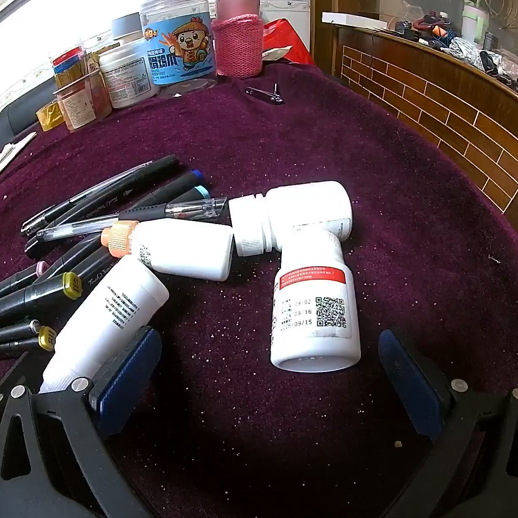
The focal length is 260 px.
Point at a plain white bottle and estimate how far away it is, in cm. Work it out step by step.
Position in the image: (264, 222)
Edge pixels: (232, 227), (351, 206)
Size in the image = sqrt((351 - 232)**2 + (227 - 206)**2) = 121 px
Real size ~ 5.8 cm
Distance from the camera = focal length * real size / size in the image = 260 * 5.8 / 121 = 12.5 cm
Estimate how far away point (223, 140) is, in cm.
21.5
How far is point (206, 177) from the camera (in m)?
0.182
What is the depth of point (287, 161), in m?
0.190
